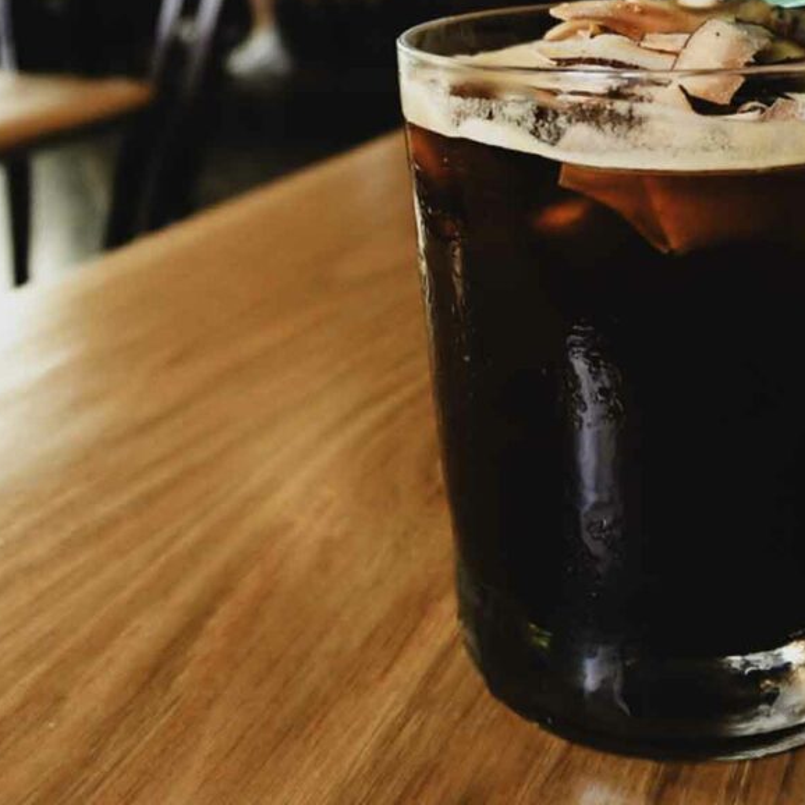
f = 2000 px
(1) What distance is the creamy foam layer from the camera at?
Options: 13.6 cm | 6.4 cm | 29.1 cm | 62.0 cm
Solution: 29.1 cm
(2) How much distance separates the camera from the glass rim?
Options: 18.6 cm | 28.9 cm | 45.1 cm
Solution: 28.9 cm
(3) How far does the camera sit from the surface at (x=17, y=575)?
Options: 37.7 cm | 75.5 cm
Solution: 37.7 cm
